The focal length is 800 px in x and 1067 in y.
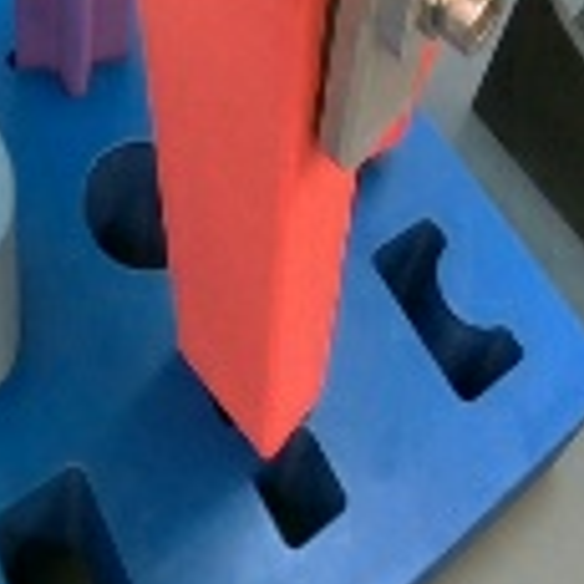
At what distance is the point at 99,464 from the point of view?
22.9cm

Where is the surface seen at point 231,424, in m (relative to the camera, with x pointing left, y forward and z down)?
(0.019, 0.245, 0.030)

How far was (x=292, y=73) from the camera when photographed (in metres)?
0.122

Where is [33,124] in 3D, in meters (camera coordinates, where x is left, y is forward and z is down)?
(0.093, 0.276, -0.045)

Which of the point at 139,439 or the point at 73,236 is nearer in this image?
the point at 139,439

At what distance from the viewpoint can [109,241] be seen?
0.314 meters

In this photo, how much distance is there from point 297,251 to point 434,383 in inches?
4.69

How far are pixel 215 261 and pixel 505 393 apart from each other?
13.1 cm

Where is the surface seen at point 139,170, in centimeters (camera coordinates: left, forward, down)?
(5.7, 29.4, -3.4)

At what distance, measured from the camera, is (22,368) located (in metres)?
0.235

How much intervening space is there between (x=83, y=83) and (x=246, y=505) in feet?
0.423

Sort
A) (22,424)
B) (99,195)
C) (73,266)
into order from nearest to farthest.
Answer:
(22,424), (73,266), (99,195)

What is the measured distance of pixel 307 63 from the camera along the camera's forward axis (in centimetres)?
12.3

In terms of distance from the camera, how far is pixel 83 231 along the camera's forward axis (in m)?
0.262

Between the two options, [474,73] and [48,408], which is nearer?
[48,408]

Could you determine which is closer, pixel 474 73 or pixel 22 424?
pixel 22 424

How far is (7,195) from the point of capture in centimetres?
19.9

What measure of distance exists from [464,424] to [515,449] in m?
0.017

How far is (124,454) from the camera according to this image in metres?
0.232

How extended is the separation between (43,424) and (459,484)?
127 millimetres

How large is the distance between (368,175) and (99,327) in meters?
0.112

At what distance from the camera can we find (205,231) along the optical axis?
0.583 ft

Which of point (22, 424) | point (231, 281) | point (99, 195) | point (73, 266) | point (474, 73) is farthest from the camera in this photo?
point (474, 73)
